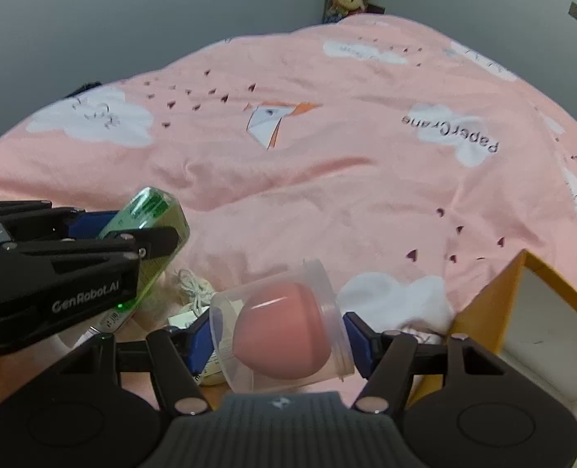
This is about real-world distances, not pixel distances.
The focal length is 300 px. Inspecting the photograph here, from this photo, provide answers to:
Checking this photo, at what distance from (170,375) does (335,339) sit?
0.07 meters

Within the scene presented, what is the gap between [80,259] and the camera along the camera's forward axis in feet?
0.30

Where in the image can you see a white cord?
[195, 290]

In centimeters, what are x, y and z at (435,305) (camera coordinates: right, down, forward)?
(13.1, 6.3, 24.9)

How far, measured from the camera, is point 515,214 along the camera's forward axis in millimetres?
343

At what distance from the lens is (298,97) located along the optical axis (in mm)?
460

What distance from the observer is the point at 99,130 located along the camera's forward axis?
0.991 feet

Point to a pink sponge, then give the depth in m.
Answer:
(282, 328), 0.114 m

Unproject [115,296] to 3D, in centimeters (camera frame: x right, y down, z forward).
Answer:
(-6.4, 2.3, 9.9)

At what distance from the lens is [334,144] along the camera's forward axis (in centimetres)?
38.2

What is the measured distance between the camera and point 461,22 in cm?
128.7

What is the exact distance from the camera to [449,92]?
18.41 inches

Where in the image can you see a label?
(182,320)

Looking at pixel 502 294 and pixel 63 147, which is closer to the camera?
pixel 502 294

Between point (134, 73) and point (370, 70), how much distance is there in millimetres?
1063

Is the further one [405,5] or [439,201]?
[405,5]

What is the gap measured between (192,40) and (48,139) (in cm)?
125.0

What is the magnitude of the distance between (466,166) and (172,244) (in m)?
0.42

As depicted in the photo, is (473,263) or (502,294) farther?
(473,263)

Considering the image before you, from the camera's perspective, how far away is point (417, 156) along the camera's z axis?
40.7 centimetres
